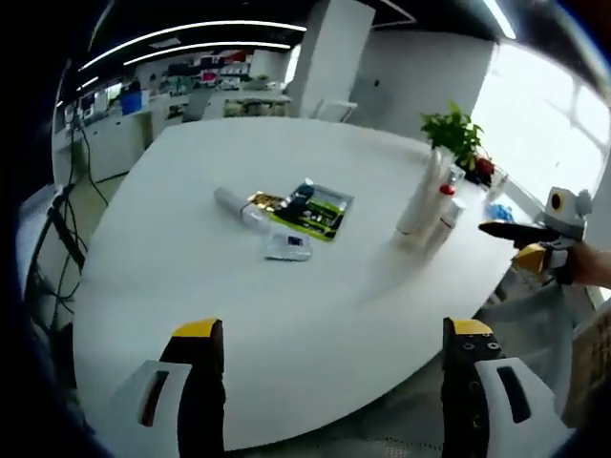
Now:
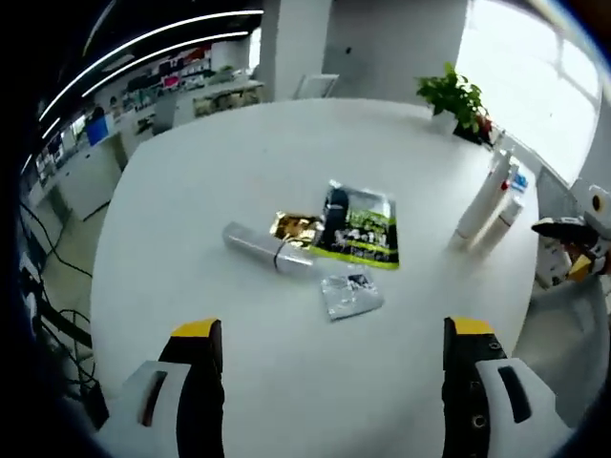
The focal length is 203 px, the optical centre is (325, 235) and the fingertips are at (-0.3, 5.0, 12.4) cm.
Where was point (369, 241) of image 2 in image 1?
[317, 220]
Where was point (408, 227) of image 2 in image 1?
[355, 219]
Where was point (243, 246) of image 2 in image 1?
[224, 201]
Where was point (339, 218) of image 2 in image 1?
[301, 202]
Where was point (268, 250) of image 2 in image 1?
[237, 205]
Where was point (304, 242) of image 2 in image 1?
[267, 210]
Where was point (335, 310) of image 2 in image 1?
[269, 253]
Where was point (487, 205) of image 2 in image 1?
[421, 202]
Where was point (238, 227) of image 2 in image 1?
[223, 189]
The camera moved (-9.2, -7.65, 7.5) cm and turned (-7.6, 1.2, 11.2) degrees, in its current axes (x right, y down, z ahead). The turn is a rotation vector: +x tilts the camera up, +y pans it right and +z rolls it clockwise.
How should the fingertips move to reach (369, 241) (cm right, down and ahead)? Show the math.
Same point in image 1: (317, 220)
Lens distortion: small
Corrected for the turn = (317, 220) rotated by (7.6, -1.2, -11.2) degrees = (307, 195)
Disparity in x = 307 - 369 = -62 px
Pixels from centre = 307 - 325 = -18 px
Depth = (focal length * move right - pixels from centre * move ahead) / disparity = (203 * (-9.2) - (-18) * 7.5) / (-62) = (-1867.6 - (-135)) / (-62) = -1732.6 / (-62) = 27.9 cm
Right of the camera: about 6.3 cm
Down from the camera: about 0.9 cm
From the fingertips = (right, down, depth) - fingertips = (6.3, 0.9, 27.9) - (-0.3, 5.0, 12.4) = (6.6, -4.1, 15.5) cm
Is that point where the fingertips would close? no
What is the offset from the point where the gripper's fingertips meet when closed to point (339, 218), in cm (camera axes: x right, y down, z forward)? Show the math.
Same point in image 1: (301, 202)
Lens distortion: small
Corrected for the turn = (301, 202) rotated by (7.6, -1.2, -11.2) degrees = (287, 180)
Disparity in x = 287 - 339 = -52 px
Pixels from centre = 287 - 325 = -38 px
Depth = (focal length * move right - pixels from centre * move ahead) / disparity = (203 * (-9.2) - (-38) * 7.5) / (-52) = (-1867.6 - (-285)) / (-52) = -1582.6 / (-52) = 30.4 cm
Right of the camera = (x - centre x) * depth / focal length = (339 - 325) * 30.4 / 203 = 2.1 cm
Down from the camera = (y - centre y) * depth / focal length = (218 - 235) * 30.4 / 203 = -2.5 cm
From the fingertips = (right, down, depth) - fingertips = (2.1, -2.5, 30.4) - (-0.3, 5.0, 12.4) = (2.4, -7.5, 18.0) cm
Is that point where the fingertips would close? no
